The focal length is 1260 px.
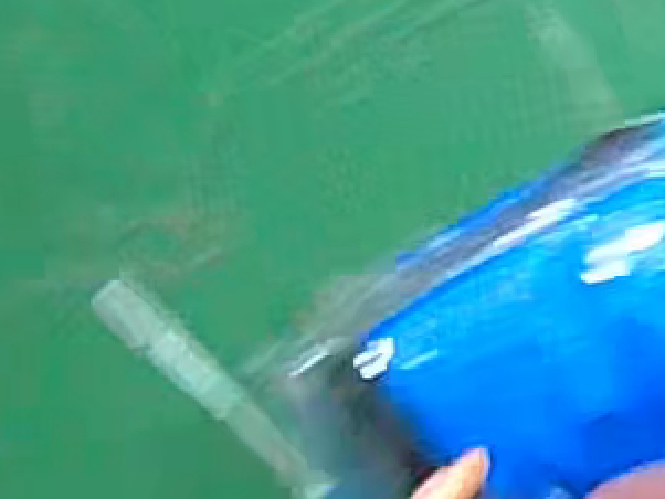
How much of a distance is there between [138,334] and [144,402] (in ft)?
0.781

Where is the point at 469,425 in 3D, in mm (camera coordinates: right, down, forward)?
(46, 58, 424)

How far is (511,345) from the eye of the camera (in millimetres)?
423

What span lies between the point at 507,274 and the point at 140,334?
28.0 cm

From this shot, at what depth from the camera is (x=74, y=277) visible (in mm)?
838

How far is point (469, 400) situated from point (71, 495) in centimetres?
47.2

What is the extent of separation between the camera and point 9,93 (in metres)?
0.806

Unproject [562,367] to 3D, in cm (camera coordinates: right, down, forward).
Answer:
(7.7, 3.9, 42.2)

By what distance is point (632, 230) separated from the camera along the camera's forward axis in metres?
0.428

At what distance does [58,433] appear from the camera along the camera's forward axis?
825 millimetres

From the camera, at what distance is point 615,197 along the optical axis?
0.436 metres

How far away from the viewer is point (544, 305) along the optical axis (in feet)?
1.390

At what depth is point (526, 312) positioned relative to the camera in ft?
1.391

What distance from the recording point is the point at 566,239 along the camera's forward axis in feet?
1.407

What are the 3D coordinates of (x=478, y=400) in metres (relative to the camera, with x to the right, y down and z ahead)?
(0.049, 0.050, 0.423)
